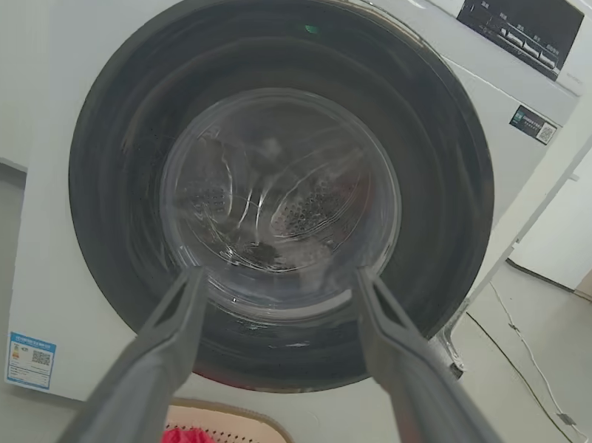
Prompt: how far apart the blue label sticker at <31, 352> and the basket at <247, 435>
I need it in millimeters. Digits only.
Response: 348

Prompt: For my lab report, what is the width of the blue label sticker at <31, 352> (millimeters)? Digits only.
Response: 67

